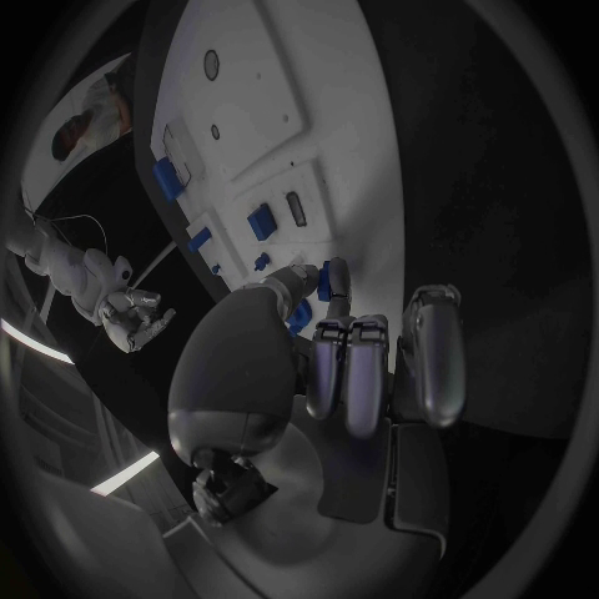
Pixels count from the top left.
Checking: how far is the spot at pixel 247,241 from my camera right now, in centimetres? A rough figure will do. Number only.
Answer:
22
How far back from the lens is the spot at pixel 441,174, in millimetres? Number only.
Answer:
67
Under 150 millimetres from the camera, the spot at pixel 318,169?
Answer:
Yes.
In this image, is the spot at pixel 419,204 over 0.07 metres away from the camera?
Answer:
Yes.
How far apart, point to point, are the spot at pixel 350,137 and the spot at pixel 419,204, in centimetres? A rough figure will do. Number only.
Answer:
5
